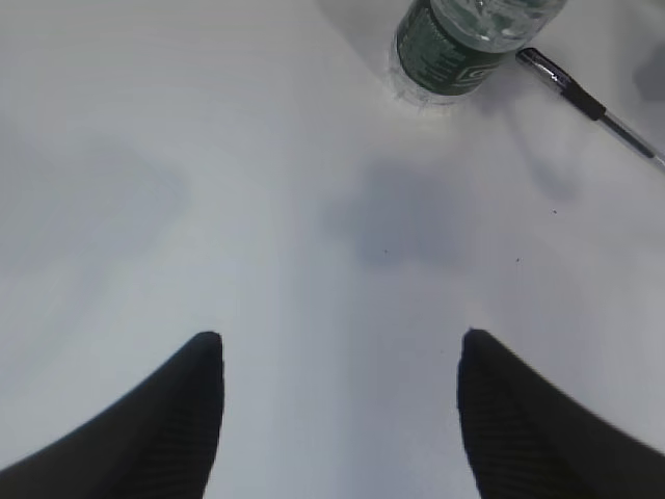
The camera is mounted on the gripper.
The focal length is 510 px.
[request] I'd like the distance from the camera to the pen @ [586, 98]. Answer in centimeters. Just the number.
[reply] 33.3
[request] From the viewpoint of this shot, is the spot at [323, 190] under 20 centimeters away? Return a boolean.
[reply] False
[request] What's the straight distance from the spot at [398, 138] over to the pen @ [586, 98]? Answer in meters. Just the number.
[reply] 0.127
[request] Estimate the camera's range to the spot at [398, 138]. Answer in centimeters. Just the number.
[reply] 31.9
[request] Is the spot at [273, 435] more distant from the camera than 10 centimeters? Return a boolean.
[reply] True
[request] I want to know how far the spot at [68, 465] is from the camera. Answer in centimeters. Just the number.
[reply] 6.8
